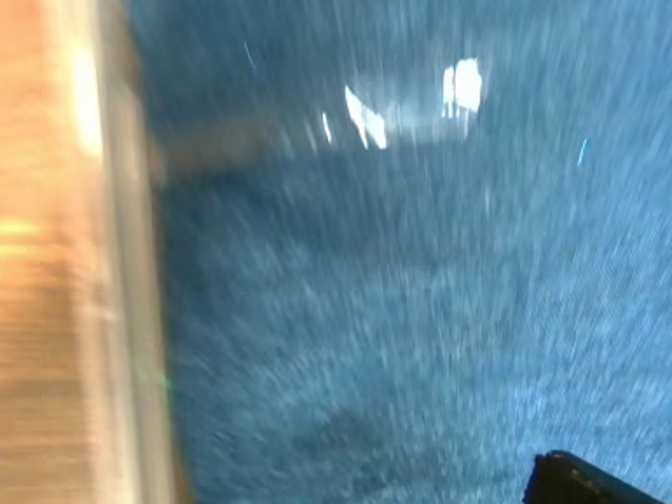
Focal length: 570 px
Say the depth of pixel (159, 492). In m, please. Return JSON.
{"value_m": 0.265}
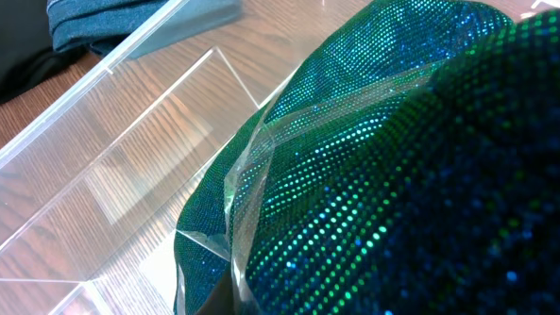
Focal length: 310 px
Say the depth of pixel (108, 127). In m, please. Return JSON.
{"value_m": 0.177}
